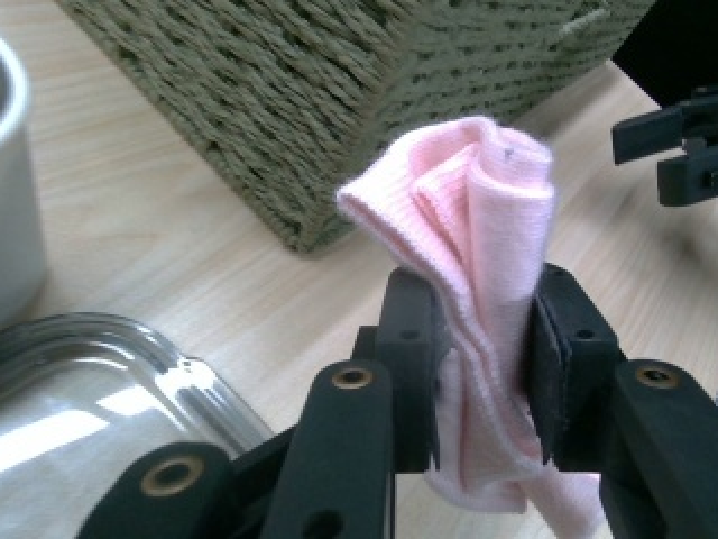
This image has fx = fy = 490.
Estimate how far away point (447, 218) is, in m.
0.086
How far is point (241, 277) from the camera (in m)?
0.182
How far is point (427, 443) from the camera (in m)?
0.077
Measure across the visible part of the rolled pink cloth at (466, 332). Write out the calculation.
True size: about 7.8 cm
Edges: (436, 124), (493, 510)
Size in pixels = sqrt((493 - 436)^2 + (510 - 124)^2) = 390 px
